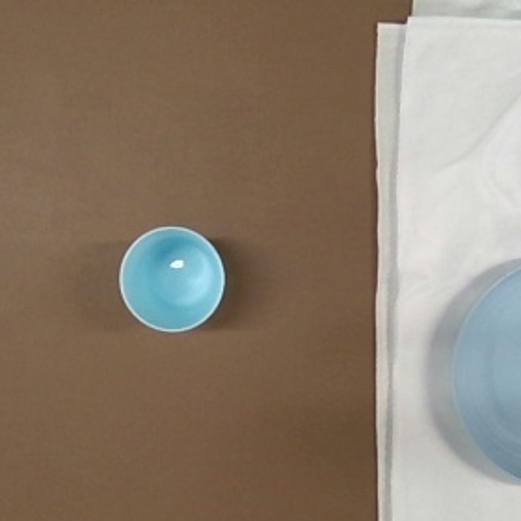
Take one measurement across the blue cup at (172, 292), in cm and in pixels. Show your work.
Real size ≈ 8.0 cm
Opposite edges: (172, 227), (172, 332)
Apparent size = 332 - 227 = 105 px
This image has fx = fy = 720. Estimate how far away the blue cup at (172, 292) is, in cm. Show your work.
Depth = focal length × real size / apparent size = 720 × 8.0 / 105 = 54.9 cm
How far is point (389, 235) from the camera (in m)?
0.605
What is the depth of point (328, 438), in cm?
62.1
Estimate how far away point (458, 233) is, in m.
0.603
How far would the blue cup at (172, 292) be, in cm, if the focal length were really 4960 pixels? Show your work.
Depth = focal length × real size / apparent size = 4960 × 8.0 / 105 = 377.9 cm
